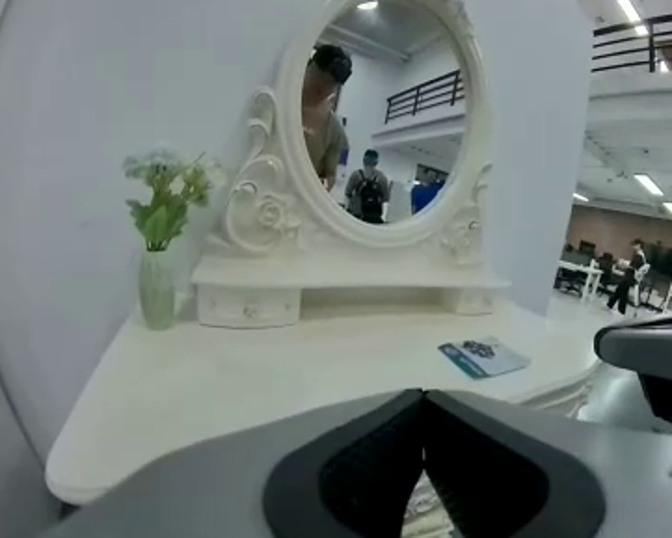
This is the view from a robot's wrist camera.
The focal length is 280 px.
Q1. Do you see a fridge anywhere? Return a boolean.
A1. False

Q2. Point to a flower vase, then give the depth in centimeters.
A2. (159, 272), 44 cm

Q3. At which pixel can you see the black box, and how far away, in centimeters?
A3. Black box not found.

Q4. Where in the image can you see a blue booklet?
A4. (484, 360)

